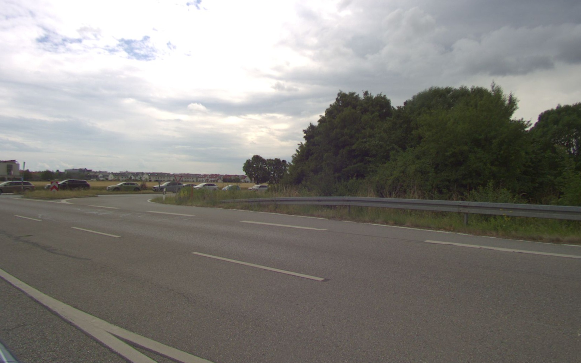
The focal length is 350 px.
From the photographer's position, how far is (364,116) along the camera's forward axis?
26004 millimetres

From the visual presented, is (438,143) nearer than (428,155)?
Yes

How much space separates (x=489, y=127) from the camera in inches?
603

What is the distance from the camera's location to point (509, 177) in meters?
15.8

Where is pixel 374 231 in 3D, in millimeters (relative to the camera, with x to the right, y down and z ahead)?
(2273, 1321, 9685)

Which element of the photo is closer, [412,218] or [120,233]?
[120,233]

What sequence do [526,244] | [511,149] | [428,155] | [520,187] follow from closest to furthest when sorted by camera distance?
[526,244] < [511,149] < [520,187] < [428,155]

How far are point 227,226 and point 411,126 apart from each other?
14189mm

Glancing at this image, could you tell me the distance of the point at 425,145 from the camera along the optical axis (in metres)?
17.1

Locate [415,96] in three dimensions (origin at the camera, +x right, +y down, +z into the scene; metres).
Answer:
(10.63, -7.06, 30.32)

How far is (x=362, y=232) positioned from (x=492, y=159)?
29.2ft

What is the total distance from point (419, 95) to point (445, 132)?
43.5 feet

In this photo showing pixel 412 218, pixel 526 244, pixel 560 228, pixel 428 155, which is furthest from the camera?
pixel 428 155

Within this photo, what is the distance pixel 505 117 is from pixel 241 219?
11.8 meters

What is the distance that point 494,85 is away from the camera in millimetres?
18191

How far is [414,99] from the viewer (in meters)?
29.3

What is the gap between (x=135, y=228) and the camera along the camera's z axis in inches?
411

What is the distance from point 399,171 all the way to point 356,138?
985 centimetres

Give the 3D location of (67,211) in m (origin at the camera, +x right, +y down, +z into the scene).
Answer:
(-10.62, 1.40, 16.32)

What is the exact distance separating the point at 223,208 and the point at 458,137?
11017mm

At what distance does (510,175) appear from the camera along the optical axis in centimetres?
1559

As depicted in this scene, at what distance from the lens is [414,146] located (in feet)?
62.5

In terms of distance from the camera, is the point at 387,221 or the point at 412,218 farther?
the point at 412,218
